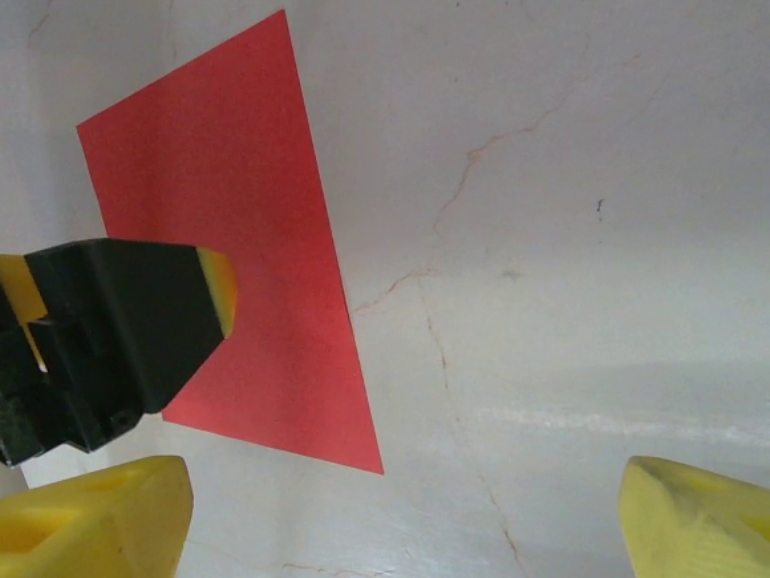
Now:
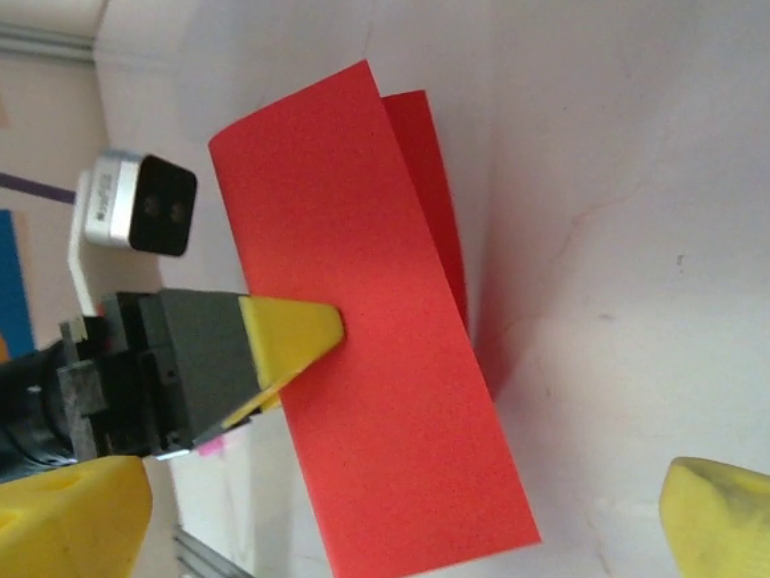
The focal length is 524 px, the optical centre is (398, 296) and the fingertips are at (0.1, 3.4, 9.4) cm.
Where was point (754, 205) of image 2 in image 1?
[690, 136]
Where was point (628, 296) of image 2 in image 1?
[538, 250]
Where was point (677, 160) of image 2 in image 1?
[598, 78]
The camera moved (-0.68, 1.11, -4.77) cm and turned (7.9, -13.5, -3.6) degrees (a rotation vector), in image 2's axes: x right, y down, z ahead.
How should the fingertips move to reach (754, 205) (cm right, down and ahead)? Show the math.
Same point in image 1: (690, 136)
Lens distortion: small
Without the rotation = (690, 136) rotated by (-7.9, 13.5, 3.6) degrees = (875, 216)
Parallax in x = 875 - 754 = 121 px
Pixels from centre = 875 - 398 = 477 px
Depth = (focal length * move right - pixels from centre * move ahead) / parallax = (524 * (-0.68) - 477 * (-4.77)) / 121 = (-356.32 - (-2275.29)) / 121 = 1918.97 / 121 = 15.9 cm
Right of the camera: about 11.0 cm
Down from the camera: about -2.8 cm
Offset = (right, down, depth) - fingertips = (11.0, -2.8, 15.9) - (0.1, 3.4, 9.4) = (10.9, -6.2, 6.5) cm
Would the fingertips close on that exact spot? no
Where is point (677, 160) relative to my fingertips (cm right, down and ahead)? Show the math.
Same point in image 1: (598, 78)
Lens distortion: small
Without the rotation = (598, 78) rotated by (-7.9, 13.5, 3.6) degrees = (755, 154)
Parallax in x = 755 - 677 = 78 px
Pixels from centre = 755 - 398 = 357 px
Depth = (focal length * move right - pixels from centre * move ahead) / parallax = (524 * (-0.68) - 357 * (-4.77)) / 78 = (-356.32 - (-1702.89)) / 78 = 1346.57 / 78 = 17.3 cm
Right of the camera = (x - centre x) * depth / focal length = (677 - 398) * 17.3 / 524 = 9.2 cm
Down from the camera = (y - centre y) * depth / focal length = (160 - 296) * 17.3 / 524 = -4.5 cm
Offset = (right, down, depth) - fingertips = (9.2, -4.5, 17.3) - (0.1, 3.4, 9.4) = (9.1, -7.9, 7.9) cm
Would the fingertips close on that exact spot? no
